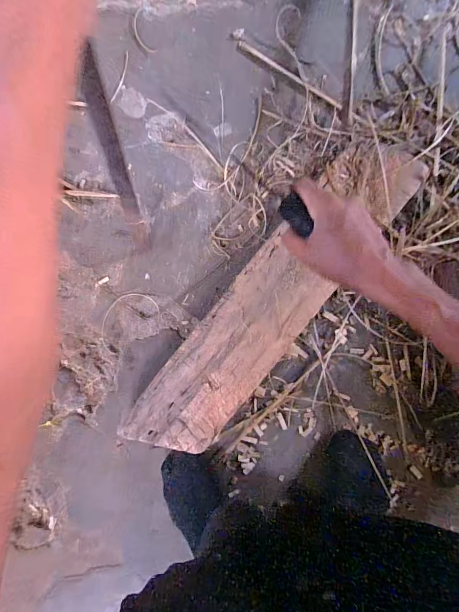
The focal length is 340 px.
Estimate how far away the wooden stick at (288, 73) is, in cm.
53.4
